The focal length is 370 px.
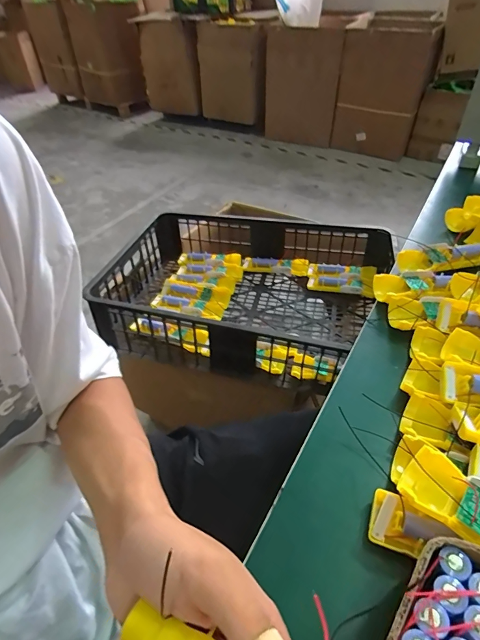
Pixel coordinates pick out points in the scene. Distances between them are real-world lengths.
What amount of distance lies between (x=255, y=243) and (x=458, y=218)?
448 mm

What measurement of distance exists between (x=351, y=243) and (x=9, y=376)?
30.67 inches

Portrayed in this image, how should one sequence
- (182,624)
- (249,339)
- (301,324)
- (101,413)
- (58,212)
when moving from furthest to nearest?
(301,324) → (249,339) → (101,413) → (58,212) → (182,624)

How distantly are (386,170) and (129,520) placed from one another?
2885 mm

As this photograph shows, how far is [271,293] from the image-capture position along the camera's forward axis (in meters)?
0.893

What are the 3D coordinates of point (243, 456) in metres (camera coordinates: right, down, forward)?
(0.005, 0.183, 0.491)

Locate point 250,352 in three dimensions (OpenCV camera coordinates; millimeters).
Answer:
(19, 58, 646)

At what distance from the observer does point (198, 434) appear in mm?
512

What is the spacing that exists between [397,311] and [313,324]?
325 millimetres

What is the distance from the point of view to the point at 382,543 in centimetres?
30.1

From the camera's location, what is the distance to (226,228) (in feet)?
3.055

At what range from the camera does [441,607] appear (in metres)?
0.209

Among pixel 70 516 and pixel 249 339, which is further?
pixel 249 339

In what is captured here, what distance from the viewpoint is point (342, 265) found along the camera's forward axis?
3.018 feet

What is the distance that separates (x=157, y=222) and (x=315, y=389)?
0.571 m

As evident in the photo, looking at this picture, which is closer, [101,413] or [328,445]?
[101,413]

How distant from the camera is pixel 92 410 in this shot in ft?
1.083

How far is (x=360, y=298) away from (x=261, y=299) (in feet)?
0.755

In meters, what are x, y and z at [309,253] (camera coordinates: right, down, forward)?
(0.175, -0.167, 0.918)

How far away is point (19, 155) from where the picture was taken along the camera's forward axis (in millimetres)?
236

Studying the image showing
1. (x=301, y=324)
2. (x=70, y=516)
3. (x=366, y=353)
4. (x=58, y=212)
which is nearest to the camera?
(x=58, y=212)

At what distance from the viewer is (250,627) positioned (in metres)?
0.148

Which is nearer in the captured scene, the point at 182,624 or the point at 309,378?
the point at 182,624
